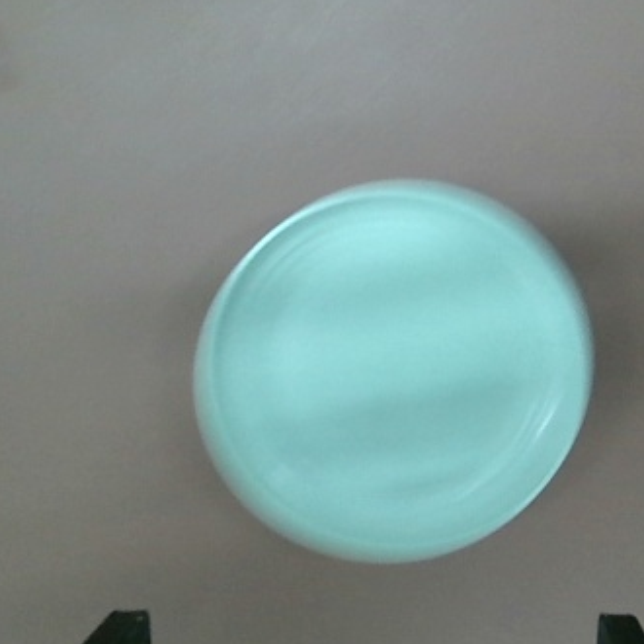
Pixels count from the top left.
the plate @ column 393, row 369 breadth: 209 mm
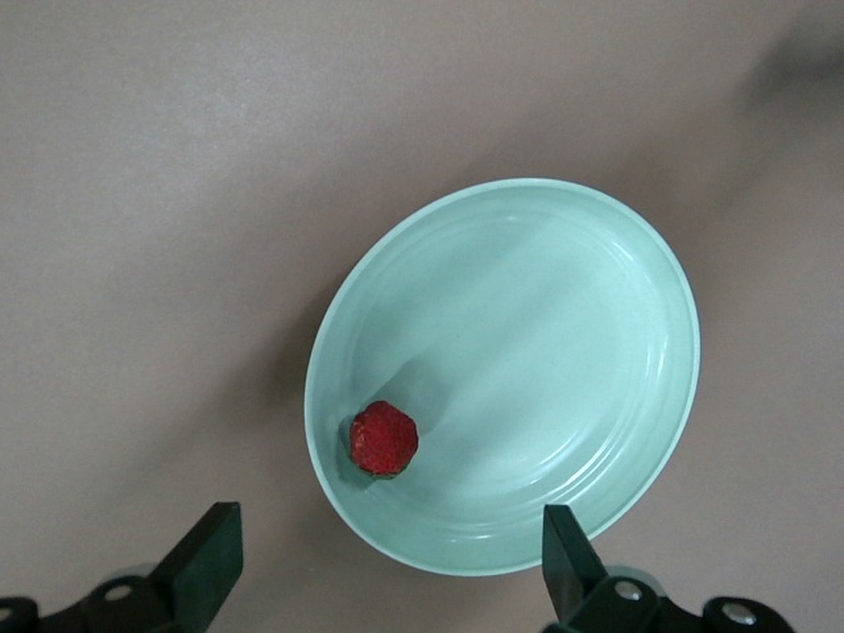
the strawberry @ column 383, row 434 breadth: 31 mm
